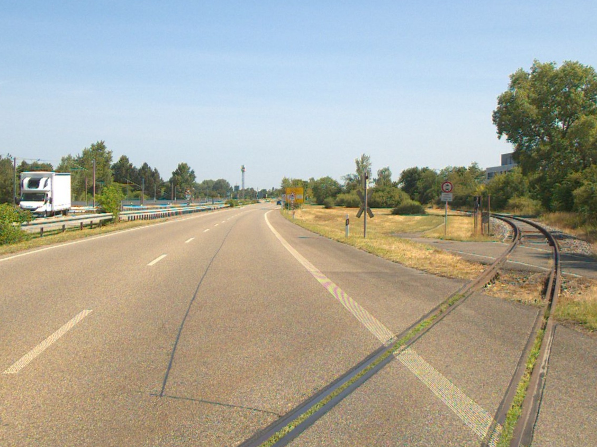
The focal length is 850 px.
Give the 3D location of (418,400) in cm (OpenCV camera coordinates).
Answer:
(89, 125, 645)

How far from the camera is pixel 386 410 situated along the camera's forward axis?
607 centimetres

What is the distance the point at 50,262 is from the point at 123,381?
1190 centimetres

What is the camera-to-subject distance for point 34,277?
14.6 m

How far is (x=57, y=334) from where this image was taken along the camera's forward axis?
29.0 feet

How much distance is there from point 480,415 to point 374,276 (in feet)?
33.2

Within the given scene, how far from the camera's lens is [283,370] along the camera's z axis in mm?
7300

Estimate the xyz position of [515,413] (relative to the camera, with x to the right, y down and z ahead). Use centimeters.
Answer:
(150, 125, 608)

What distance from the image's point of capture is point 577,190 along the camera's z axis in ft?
255

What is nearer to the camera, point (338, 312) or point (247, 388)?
point (247, 388)

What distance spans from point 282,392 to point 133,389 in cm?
114

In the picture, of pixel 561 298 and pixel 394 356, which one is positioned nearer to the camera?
pixel 394 356

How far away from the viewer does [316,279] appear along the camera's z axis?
15.4 meters

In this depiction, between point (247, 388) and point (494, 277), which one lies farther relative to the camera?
point (494, 277)

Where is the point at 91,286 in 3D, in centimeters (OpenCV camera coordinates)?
(-328, 95, 1340)

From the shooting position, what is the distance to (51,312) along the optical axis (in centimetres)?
1038

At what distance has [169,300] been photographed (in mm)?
11795

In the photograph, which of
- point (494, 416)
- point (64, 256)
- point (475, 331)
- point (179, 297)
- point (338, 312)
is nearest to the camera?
point (494, 416)

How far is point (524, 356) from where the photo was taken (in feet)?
27.1

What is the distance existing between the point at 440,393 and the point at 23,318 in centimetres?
543

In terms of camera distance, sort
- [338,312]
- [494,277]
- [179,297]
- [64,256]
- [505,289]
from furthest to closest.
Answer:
[64,256] → [494,277] → [505,289] → [179,297] → [338,312]

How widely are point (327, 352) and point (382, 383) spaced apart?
1352mm

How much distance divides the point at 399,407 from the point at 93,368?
2.64 meters
